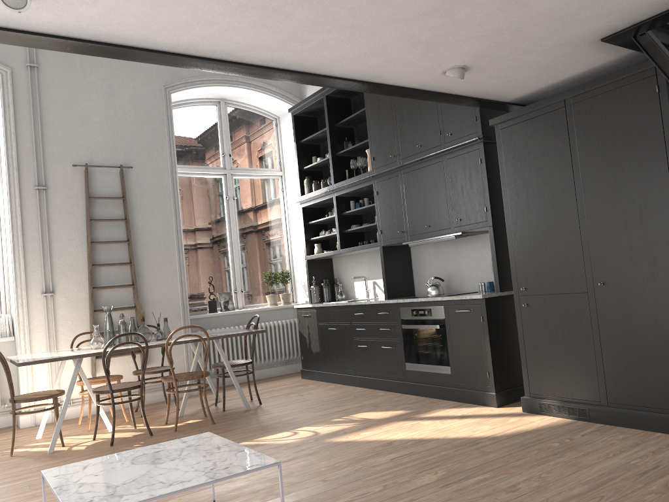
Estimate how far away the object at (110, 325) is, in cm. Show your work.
Endpoints: (104, 306), (105, 344)
Physical size ≈ 37.7 cm
Apparent size = √((105 − 104)² + (344 − 306)²) = 38 px
Focal length ≈ 580 px
Depth = focal length × physical size / apparent size = 580 × 37.7 / 38 = 575.4 cm
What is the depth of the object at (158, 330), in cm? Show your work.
Endpoints: (152, 312), (156, 340)
Physical size ≈ 28.7 cm
Apparent size = √((156 − 152)² + (340 − 312)²) = 28 px
Depth = focal length × physical size / apparent size = 580 × 28.7 / 28 = 594.5 cm
